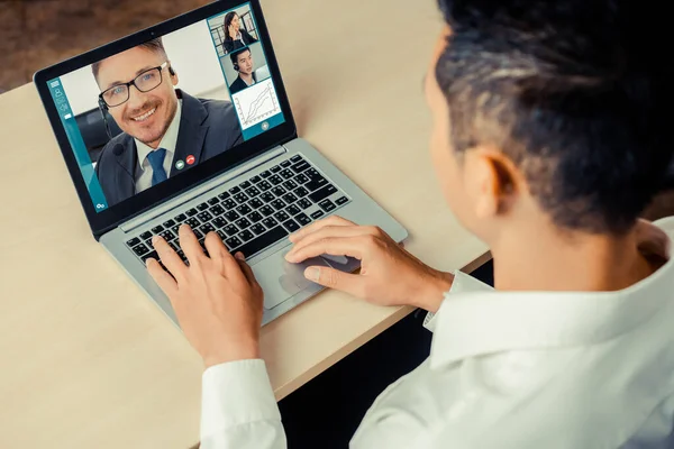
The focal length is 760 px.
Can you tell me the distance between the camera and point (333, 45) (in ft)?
4.36

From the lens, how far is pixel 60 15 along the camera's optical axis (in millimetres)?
2816

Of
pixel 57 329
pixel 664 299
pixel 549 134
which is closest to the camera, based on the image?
pixel 549 134

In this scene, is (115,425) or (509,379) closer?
(509,379)

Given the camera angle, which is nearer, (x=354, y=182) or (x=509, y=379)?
(x=509, y=379)

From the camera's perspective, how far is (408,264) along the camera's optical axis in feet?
3.04

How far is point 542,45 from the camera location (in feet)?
1.87

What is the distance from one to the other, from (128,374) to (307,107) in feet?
1.73

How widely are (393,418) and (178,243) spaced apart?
1.31 ft

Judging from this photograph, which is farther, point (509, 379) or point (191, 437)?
point (191, 437)

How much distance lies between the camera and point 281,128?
112 centimetres

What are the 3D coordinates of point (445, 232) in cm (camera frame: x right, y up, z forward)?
(14, -1, 101)

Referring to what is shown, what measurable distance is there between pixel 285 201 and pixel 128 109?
0.24m

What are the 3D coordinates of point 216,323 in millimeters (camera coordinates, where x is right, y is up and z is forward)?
(-137, -113, 868)

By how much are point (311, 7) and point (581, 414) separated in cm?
98

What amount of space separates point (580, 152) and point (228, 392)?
44 cm

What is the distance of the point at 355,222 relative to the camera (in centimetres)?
101

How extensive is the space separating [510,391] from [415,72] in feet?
2.34

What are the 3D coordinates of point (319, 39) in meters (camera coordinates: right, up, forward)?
(-0.03, 0.32, 1.34)

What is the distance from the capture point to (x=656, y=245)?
78 cm

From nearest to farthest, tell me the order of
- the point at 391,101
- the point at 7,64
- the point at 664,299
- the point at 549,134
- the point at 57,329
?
the point at 549,134 < the point at 664,299 < the point at 57,329 < the point at 391,101 < the point at 7,64

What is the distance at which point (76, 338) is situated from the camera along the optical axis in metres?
0.90

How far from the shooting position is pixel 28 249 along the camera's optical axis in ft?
3.31
